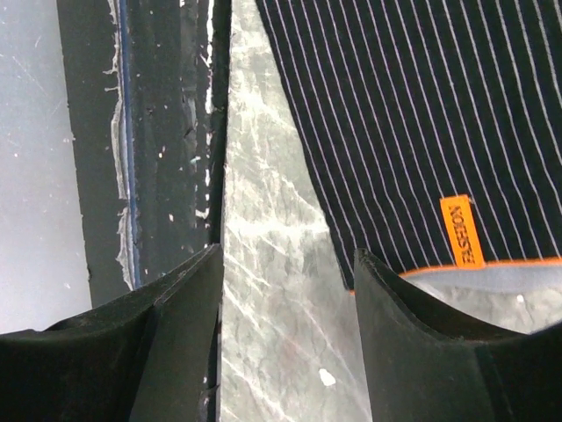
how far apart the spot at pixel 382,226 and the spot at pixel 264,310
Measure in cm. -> 9.1
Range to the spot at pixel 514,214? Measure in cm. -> 13.6
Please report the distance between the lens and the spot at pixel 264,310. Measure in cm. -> 21.8
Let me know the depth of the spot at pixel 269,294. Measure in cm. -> 21.3
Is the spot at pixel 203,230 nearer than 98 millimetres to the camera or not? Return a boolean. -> false
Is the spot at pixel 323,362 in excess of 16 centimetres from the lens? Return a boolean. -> true
